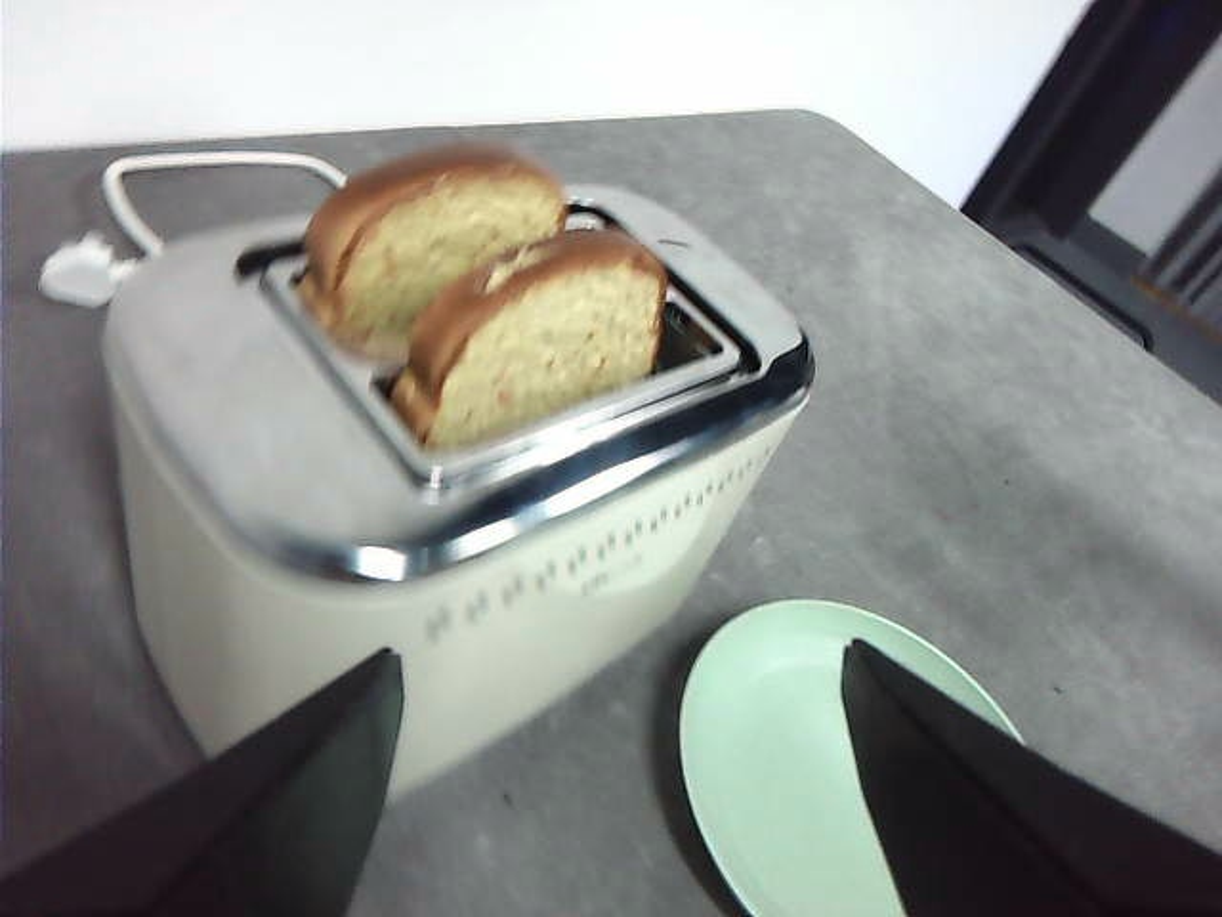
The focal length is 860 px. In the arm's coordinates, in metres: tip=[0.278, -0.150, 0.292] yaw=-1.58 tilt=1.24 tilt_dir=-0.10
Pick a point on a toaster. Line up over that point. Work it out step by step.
Toaster: pixel (365, 554)
Spot straight below the gripper: below the image
Error right in the image ~ -0.052 m
Error up in the image ~ 0.086 m
Image right, in the arm's axes = (cos(yaw), sin(yaw)) = (cos(-1.58), sin(-1.58)) = (-0.009, -1.000)
Image up, in the arm's axes = (-sin(yaw), cos(yaw)) = (1.000, -0.009)
Move = error right * image right + error up * image up = -0.052 * (-0.009, -1.000) + 0.086 * (1.000, -0.009) = (0.086, 0.051) m
Goal = tip + move = (0.278, -0.150) + (0.086, 0.051) = (0.364, -0.099) m
Length of the move = sqrt(0.086**2 + 0.051**2) = 0.100 m
Already lined up (within 0.02 m)? 0.100 >= 0.02, so no
